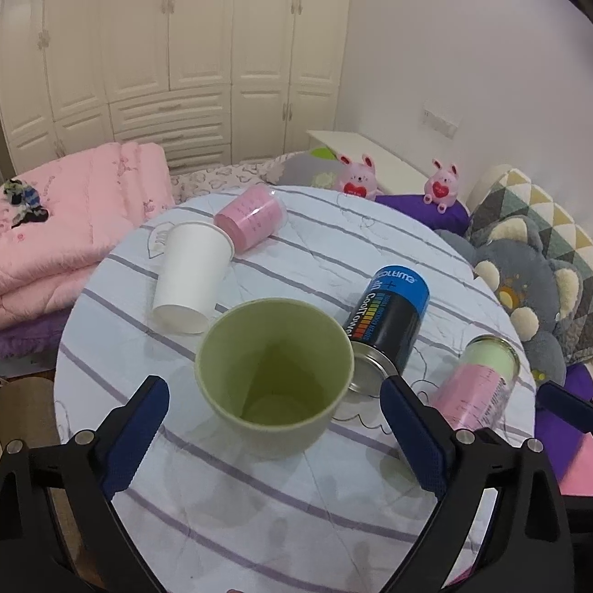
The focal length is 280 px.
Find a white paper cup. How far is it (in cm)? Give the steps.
Location: (199, 252)
Opposite edges: (171, 328), (207, 222)
Span in the image = sqrt((207 - 171)^2 + (328 - 222)^2) = 112 px
True span: about 10.3 cm
Depth = focal length * true span / span in the image = 280 * 10.3 / 112 = 25.8 cm
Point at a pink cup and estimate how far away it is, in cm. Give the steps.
Location: (257, 213)
Opposite edges: (237, 197), (267, 237)
Span in the image = sqrt((267 - 237)^2 + (237 - 197)^2) = 50 px
True span: about 6.0 cm
Depth = focal length * true span / span in the image = 280 * 6.0 / 50 = 33.6 cm
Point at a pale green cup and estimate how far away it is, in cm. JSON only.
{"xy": [274, 365], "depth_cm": 19.6}
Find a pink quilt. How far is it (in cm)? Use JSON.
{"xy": [41, 268], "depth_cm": 55.6}
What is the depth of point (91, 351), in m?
0.231
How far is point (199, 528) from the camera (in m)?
0.144
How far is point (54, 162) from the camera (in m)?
0.930
